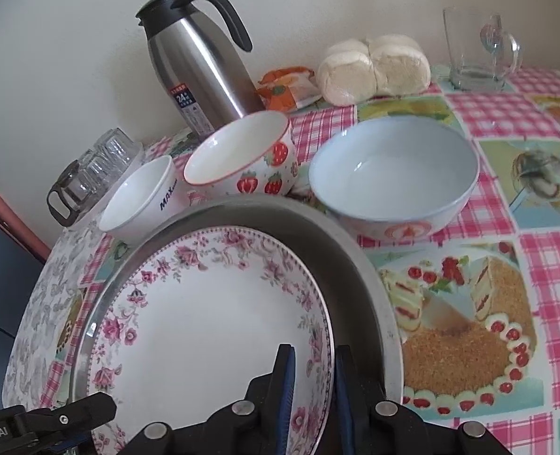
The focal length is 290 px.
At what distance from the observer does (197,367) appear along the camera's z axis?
0.162m

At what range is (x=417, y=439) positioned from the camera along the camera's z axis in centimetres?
5.1

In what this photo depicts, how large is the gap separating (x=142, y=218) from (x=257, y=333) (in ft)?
0.618

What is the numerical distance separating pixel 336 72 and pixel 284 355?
335 millimetres

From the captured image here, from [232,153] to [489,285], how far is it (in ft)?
0.900

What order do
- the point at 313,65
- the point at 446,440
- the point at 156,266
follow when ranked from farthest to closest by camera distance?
1. the point at 313,65
2. the point at 156,266
3. the point at 446,440

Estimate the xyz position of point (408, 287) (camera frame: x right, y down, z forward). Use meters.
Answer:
(0.082, 0.036, 0.168)

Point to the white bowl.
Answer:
(141, 199)

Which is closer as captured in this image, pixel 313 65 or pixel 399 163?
pixel 399 163

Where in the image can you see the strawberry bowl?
(244, 158)

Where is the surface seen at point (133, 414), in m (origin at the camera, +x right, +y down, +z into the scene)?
(-0.106, 0.120, 0.148)

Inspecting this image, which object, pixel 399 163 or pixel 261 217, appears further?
pixel 399 163

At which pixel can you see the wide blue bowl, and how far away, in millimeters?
(395, 171), 202 millimeters

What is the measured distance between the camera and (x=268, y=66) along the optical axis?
49.6 centimetres

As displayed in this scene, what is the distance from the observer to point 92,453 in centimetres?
11.5

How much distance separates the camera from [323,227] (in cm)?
14.8

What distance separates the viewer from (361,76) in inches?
12.59

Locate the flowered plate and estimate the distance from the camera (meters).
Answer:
(211, 321), 0.176 meters

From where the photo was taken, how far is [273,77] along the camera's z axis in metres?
0.440

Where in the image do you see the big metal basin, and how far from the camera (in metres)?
(366, 285), 0.118 metres

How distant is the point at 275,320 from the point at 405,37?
0.405 meters

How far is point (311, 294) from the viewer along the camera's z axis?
0.131 meters
